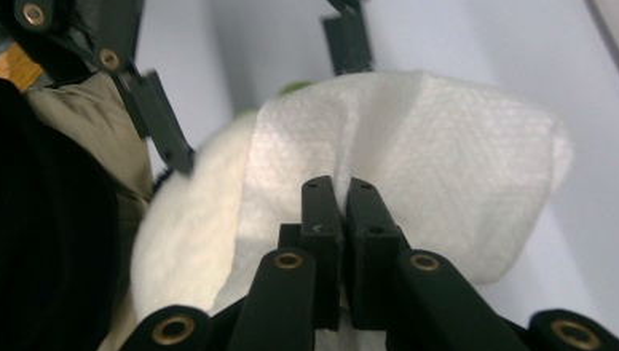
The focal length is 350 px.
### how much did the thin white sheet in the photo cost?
can't tell from the photo

### At what distance from the camera does the point at (543, 244) appear, in cm? No need to be exact. Leave out the unit.
22

### How far back is the point at (16, 224) relative to the point at (294, 256), as seen by the camera, in cm? No need to be exact. Leave out the unit.
19

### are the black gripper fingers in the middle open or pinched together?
pinched together

### Give the depth of the wipe at pixel (442, 161) relative to the camera. Measure in cm. No need to be exact. Leave out the unit.
10

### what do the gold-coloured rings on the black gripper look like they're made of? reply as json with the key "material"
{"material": "metal"}

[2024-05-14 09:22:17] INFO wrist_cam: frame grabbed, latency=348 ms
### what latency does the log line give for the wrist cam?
348 ms

